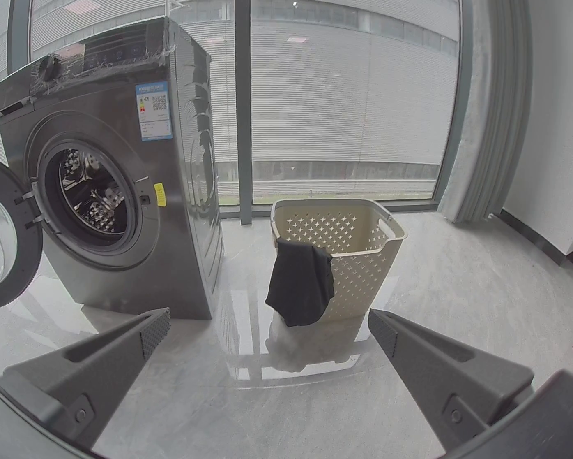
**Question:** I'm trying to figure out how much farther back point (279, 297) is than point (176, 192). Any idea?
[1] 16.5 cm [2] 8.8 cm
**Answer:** 1

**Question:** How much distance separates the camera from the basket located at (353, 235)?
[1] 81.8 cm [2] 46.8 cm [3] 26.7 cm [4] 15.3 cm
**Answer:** 1

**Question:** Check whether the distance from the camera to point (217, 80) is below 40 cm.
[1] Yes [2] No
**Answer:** 2

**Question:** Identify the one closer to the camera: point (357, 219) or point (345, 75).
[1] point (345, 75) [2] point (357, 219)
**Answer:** 2

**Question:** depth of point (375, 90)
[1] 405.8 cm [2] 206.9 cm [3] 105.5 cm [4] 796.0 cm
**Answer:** 3

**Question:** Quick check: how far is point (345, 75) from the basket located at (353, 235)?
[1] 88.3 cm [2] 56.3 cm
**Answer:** 1

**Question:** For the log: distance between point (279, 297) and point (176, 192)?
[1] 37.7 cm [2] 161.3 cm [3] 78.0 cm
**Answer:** 1

